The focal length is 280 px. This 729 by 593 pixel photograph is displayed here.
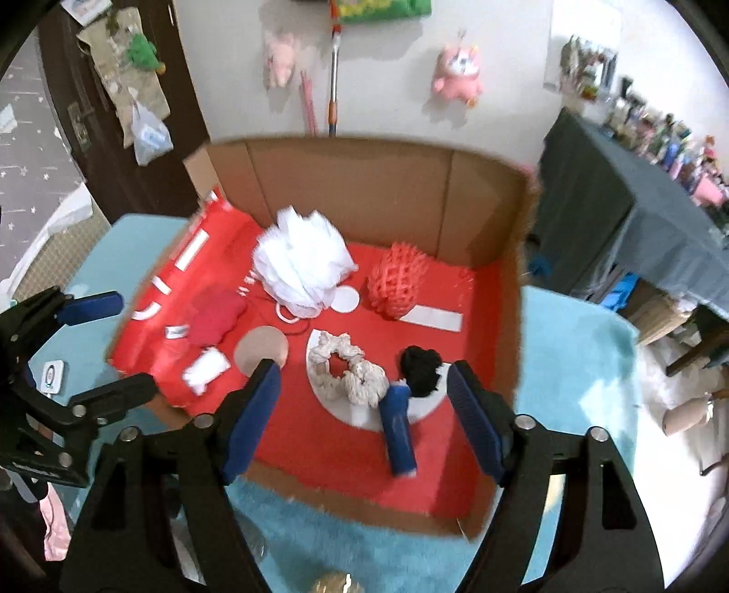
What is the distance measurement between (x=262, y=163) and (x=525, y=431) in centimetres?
31.7

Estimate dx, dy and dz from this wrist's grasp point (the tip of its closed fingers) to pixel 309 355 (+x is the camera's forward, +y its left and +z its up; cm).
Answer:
(9.9, 4.5, -1.7)

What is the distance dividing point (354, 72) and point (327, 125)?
303 millimetres

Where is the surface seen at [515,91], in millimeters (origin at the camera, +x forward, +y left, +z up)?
(755, -588, 763)

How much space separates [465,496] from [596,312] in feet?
0.867

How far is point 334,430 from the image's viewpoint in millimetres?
211

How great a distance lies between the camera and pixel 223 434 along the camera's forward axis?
66 millimetres

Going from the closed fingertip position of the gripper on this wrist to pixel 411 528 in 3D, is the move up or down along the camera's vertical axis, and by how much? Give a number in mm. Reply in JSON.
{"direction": "down", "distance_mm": 120}

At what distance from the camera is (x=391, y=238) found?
30.8 centimetres

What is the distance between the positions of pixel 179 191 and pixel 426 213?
63.75 inches

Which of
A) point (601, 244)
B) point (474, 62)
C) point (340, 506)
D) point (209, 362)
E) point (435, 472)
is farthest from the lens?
point (474, 62)

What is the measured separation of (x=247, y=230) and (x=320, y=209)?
11.2 cm

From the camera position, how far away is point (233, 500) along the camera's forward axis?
176mm

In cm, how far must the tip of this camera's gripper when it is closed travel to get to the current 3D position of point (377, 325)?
14.1

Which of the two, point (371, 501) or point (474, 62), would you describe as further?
point (474, 62)

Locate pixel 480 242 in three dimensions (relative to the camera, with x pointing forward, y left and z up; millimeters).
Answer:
(266, -120, 49)

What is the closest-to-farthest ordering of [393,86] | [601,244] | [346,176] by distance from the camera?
[346,176]
[601,244]
[393,86]

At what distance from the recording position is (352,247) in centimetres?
32.9

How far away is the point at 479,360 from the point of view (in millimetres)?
229

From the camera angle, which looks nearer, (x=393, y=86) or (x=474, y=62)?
(x=474, y=62)

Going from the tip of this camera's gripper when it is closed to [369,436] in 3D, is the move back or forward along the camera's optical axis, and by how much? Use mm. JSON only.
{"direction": "forward", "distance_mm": 77}

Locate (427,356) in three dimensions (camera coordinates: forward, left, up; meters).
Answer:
(0.214, -0.051, -0.051)

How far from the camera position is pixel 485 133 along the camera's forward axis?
3.136ft

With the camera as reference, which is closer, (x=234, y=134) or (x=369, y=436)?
(x=369, y=436)

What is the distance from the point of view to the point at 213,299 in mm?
264

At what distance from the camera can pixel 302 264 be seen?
249 mm

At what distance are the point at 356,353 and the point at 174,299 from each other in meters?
0.219
